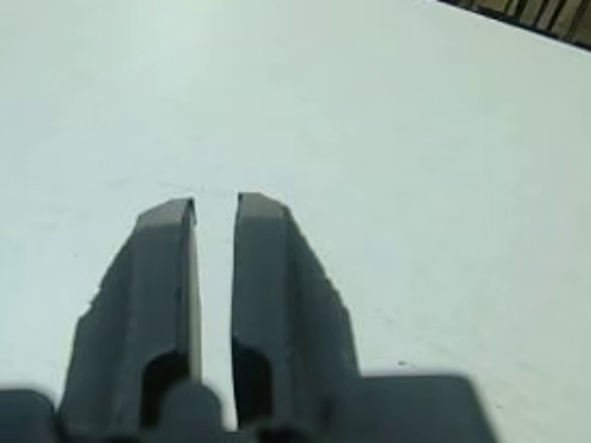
* **the spot at pixel [87, 74] camera depth:** 39.6 cm
* **the spot at pixel [477, 310] depth:** 29.7 cm
* **distance between the spot at pixel [464, 243] and the spot at pixel [87, 74]:** 24.7 cm
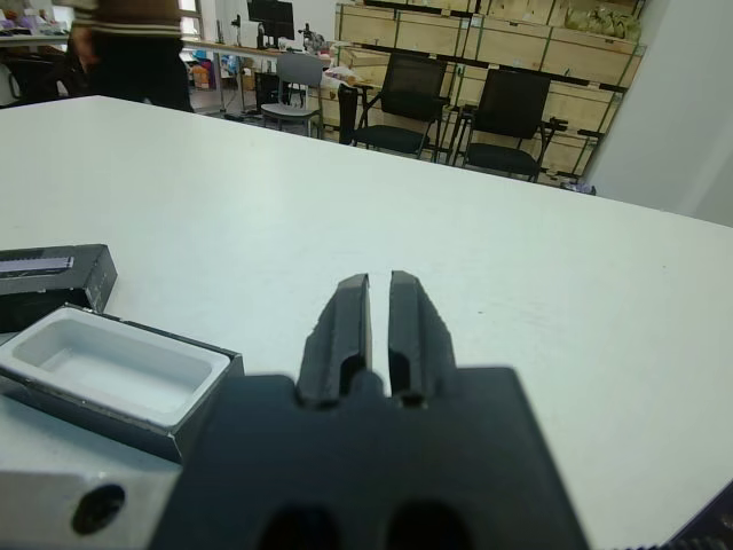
* **the spot at pixel [402, 56] camera depth:** 229.4 cm
* **the spot at pixel [267, 183] depth:** 43.6 cm
* **distance between the spot at pixel [64, 169] and the spot at pixel [701, 332]:** 67.9 cm
